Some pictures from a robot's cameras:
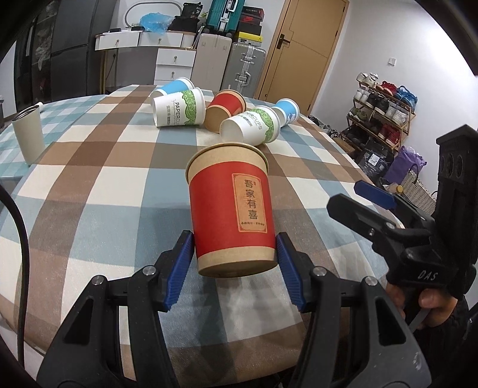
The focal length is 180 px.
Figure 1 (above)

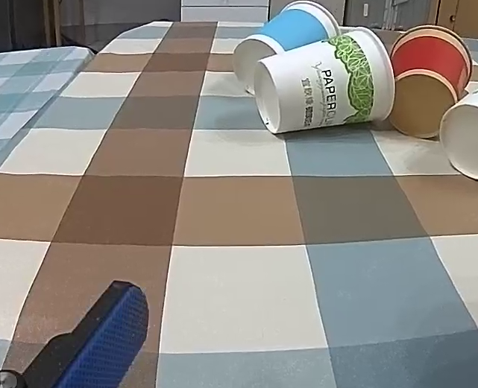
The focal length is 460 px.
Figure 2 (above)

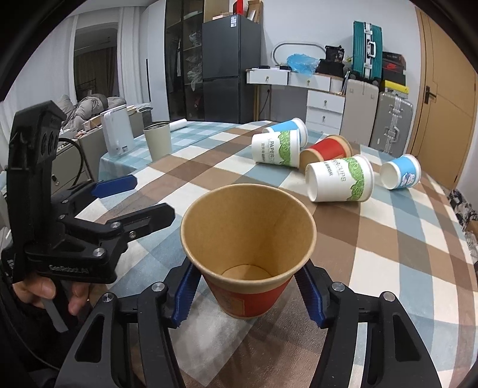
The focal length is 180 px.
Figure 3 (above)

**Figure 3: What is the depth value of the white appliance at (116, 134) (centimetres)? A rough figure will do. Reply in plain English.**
From where the picture was taken, the white appliance at (116, 134) is about 64 centimeters away.

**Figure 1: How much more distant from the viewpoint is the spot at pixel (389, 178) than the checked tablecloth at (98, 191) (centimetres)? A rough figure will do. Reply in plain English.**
Behind the checked tablecloth at (98, 191), at a greater camera distance, sits the spot at pixel (389, 178), by 115 centimeters.

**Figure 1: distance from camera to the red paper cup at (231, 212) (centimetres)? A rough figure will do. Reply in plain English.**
The red paper cup at (231, 212) is at a depth of 11 centimeters.

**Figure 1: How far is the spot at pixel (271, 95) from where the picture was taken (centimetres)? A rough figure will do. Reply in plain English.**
Measured from the camera, the spot at pixel (271, 95) is 244 centimeters away.

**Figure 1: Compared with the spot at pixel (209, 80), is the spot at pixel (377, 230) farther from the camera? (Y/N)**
N

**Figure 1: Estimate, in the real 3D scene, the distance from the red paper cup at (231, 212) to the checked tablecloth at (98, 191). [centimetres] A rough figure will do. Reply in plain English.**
Between the red paper cup at (231, 212) and the checked tablecloth at (98, 191), the distance is 18 centimeters.

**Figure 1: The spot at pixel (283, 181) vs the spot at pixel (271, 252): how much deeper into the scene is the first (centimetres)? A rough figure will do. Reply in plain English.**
From the camera, the spot at pixel (283, 181) is more distant than the spot at pixel (271, 252) by 18 centimeters.

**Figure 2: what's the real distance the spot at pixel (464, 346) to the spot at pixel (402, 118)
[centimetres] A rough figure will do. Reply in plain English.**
The actual distance between the spot at pixel (464, 346) and the spot at pixel (402, 118) is close to 21 centimeters.

